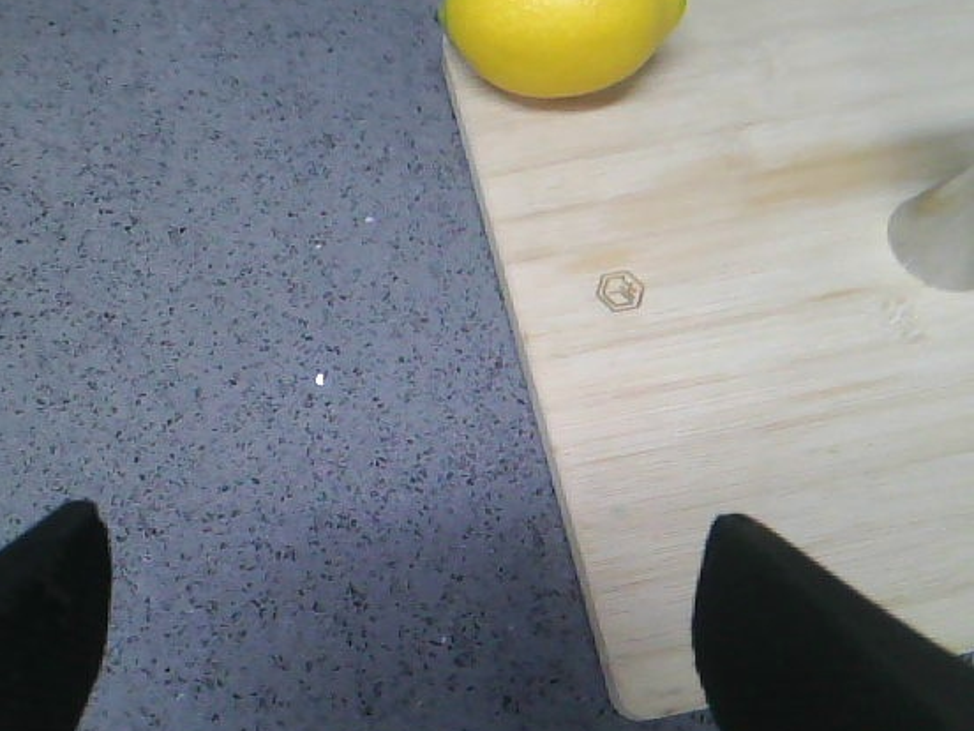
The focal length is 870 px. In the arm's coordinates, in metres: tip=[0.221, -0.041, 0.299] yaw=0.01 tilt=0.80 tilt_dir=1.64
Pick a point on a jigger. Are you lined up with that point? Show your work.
Jigger: pixel (932, 225)
Going straight down, the gripper lands at: (420, 668)
Gap right in the image: about 0.180 m
Gap up in the image: about 0.147 m
Image right, in the arm's axes = (cos(yaw), sin(yaw)) = (cos(0.01), sin(0.01)) = (1.000, 0.010)
Image up, in the arm's axes = (-sin(yaw), cos(yaw)) = (-0.010, 1.000)
Move = gap right * image right + gap up * image up = 0.180 * (1.000, 0.010) + 0.147 * (-0.010, 1.000) = (0.179, 0.149) m
New position = tip + move = (0.221, -0.041) + (0.179, 0.149) = (0.400, 0.108) m
Distance to move = sqrt(0.179^2 + 0.149^2) = 0.233 m
Lined up (within 0.02 m)? 0.233 >= 0.02, so no
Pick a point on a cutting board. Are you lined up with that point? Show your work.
Cutting board: pixel (733, 348)
Going straight down, the gripper lands at: (420, 668)
Gap right in the image: about 0.110 m
Gap up in the image: about 0.106 m
Image right, in the arm's axes = (cos(yaw), sin(yaw)) = (cos(0.01), sin(0.01)) = (1.000, 0.010)
Image up, in the arm's axes = (-sin(yaw), cos(yaw)) = (-0.010, 1.000)
Move = gap right * image right + gap up * image up = 0.110 * (1.000, 0.010) + 0.106 * (-0.010, 1.000) = (0.109, 0.107) m
New position = tip + move = (0.221, -0.041) + (0.109, 0.107) = (0.330, 0.066) m
Distance to move = sqrt(0.109^2 + 0.107^2) = 0.153 m
Lined up (within 0.02 m)? 0.153 >= 0.02, so no
